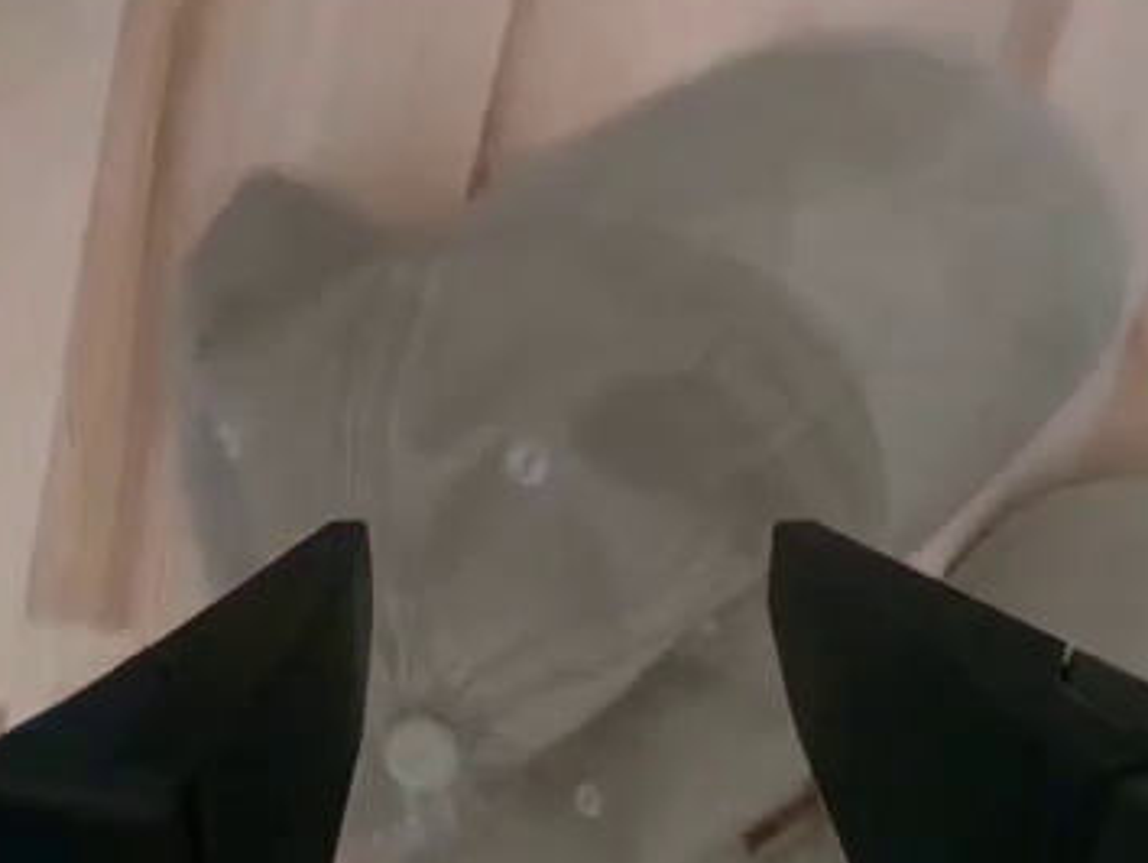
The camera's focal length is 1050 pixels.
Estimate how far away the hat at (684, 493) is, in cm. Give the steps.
Physical size ~ 16.9 cm
Edges: (595, 131), (764, 814)
Apparent size = sqrt((764 - 595)**2 + (814 - 131)**2) = 704 px
Distance = focal length * physical size / apparent size = 1050 * 16.9 / 704 = 25.2 cm
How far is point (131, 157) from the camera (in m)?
0.263
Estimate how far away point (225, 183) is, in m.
0.265
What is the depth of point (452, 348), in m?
0.204
